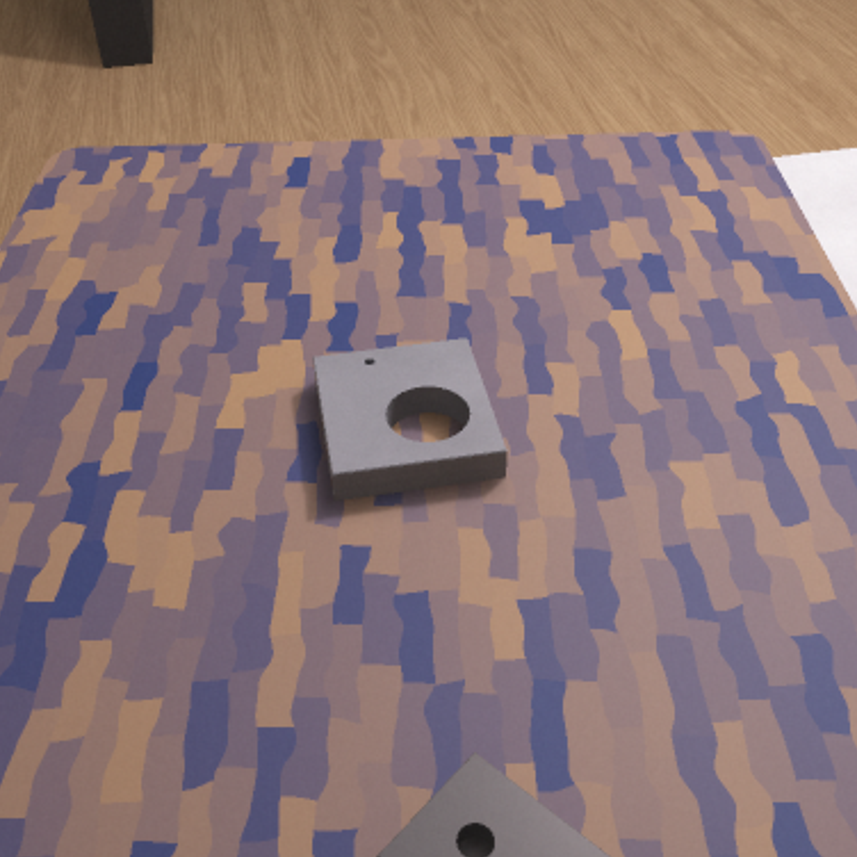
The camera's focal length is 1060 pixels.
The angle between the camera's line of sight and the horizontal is 42°.
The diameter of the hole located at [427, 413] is 3.4 cm.
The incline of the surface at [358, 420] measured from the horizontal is 0°.
